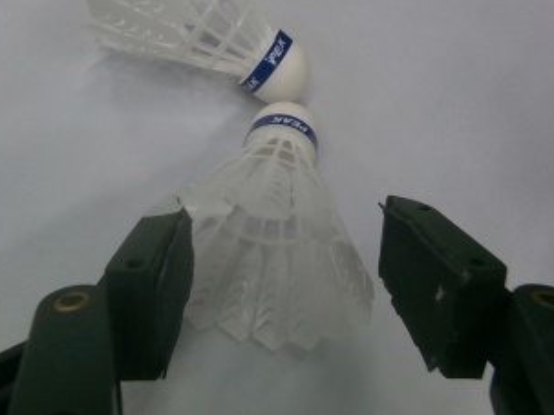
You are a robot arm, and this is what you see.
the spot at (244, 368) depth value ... 12.5 centimetres
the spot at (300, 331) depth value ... 13.5 centimetres
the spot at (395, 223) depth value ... 9.3 centimetres
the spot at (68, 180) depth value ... 13.0 centimetres
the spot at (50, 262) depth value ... 11.9 centimetres
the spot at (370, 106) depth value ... 18.5 centimetres
